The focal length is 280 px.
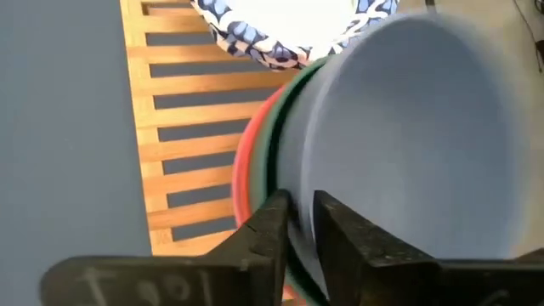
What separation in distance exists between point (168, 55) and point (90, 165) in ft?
0.592

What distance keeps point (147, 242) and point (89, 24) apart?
0.944 feet

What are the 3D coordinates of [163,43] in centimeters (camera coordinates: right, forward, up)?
(-9.5, 23.6, 9.5)

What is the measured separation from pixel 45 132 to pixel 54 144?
0.71 inches

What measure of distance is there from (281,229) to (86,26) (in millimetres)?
411

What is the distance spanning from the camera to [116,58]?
35.1 cm

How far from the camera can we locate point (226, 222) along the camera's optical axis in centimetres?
22.3

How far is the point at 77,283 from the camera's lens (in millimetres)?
36

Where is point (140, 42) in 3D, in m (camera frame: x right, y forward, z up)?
(-0.111, 0.226, 0.092)

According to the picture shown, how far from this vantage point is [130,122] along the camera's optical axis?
0.341m

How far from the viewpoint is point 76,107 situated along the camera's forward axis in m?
0.327

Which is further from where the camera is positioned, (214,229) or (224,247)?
(214,229)

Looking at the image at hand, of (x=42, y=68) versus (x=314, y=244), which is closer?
(x=314, y=244)

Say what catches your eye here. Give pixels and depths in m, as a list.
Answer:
- light blue round bowl (408,127): 0.161 m

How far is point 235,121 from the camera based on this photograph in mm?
241

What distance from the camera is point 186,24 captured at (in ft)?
0.787

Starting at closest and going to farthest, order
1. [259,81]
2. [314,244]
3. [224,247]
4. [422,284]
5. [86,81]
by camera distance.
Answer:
[422,284]
[224,247]
[314,244]
[259,81]
[86,81]

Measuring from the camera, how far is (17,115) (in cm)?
30.8
